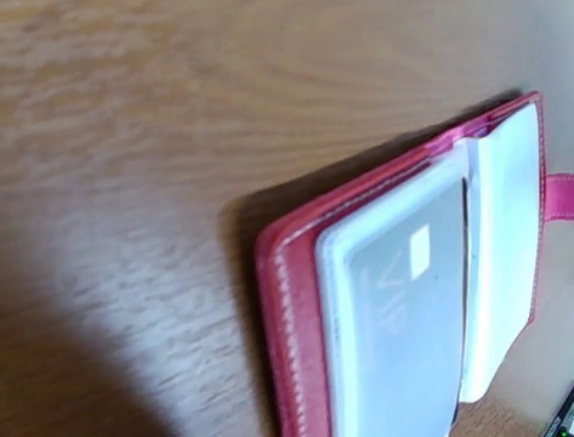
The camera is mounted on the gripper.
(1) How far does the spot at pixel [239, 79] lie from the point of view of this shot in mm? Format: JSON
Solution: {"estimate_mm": 83}
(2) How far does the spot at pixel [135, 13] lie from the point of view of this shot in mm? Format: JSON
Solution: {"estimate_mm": 68}
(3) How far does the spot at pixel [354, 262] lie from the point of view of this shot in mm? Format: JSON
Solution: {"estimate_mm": 97}
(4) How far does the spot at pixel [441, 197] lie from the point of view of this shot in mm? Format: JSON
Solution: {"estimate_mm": 120}
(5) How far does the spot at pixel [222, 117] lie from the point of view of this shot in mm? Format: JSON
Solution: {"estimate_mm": 82}
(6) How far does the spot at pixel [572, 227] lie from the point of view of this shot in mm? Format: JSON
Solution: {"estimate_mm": 276}
